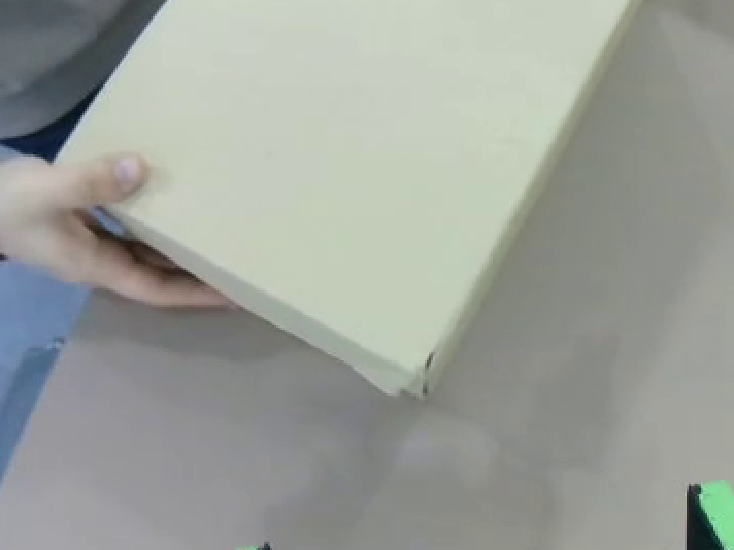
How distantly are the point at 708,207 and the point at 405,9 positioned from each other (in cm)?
23.9

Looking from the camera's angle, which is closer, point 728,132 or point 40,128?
point 728,132

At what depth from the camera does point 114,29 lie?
0.612 meters

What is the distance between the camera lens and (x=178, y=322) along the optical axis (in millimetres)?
460

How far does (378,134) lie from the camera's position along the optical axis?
34.6 cm

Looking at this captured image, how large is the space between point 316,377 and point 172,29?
0.709 ft

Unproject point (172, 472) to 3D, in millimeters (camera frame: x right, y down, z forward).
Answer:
(-120, 120, 438)

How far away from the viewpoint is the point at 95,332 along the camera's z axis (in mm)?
463

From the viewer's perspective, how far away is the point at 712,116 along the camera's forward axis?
46.5 centimetres

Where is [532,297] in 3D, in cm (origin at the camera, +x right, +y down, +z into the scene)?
(10.0, 1.4, 44.6)

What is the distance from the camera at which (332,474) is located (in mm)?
431

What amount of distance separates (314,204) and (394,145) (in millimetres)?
47

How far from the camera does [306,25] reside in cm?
36.3

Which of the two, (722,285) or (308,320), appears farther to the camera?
(722,285)

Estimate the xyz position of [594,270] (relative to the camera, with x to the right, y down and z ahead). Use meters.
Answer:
(0.140, -0.003, 0.447)

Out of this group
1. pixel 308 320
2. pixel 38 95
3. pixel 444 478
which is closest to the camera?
pixel 308 320

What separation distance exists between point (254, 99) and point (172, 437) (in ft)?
0.703

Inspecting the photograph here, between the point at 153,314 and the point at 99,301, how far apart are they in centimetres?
4.0

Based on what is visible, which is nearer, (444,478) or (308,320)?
(308,320)

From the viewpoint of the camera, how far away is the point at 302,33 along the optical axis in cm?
36.2

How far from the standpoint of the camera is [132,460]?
44.2 cm

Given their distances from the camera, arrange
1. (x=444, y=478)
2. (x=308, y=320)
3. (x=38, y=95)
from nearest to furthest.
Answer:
(x=308, y=320) < (x=444, y=478) < (x=38, y=95)

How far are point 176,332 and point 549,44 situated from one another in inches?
10.96
